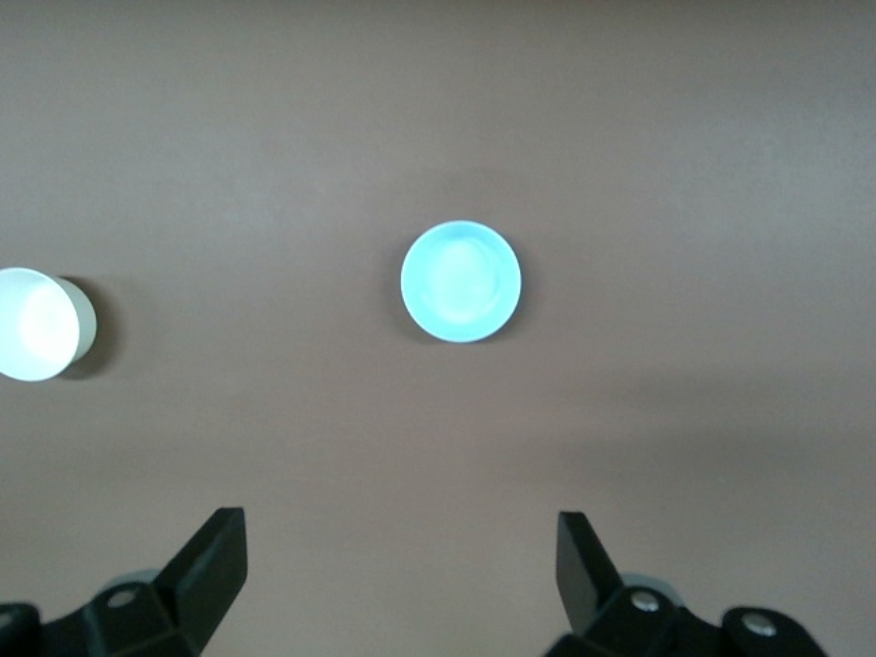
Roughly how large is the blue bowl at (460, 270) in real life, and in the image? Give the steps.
Actual size ≈ 12.4 cm
Edge pixels: (461, 221), (461, 341)
Apparent size = 341 - 221 = 120 px
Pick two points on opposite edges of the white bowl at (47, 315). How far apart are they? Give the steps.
Actual size ≈ 10.8 cm
Edge pixels: (47, 275), (47, 378)
Apparent size = 378 - 275 = 103 px
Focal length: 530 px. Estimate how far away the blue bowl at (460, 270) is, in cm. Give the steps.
Distance from the camera = focal length · actual size / apparent size = 530 · 12.4 / 120 = 54.8 cm
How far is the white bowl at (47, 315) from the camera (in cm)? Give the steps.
Distance from the camera = focal length · actual size / apparent size = 530 · 10.8 / 103 = 55.6 cm
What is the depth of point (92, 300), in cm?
59.2
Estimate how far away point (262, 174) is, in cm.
56.8
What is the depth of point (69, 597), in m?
0.641
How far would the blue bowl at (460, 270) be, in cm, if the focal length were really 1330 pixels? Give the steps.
Distance from the camera = focal length · actual size / apparent size = 1330 · 12.4 / 120 = 137.4 cm
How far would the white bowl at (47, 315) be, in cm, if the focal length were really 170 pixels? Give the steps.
Distance from the camera = focal length · actual size / apparent size = 170 · 10.8 / 103 = 17.8 cm
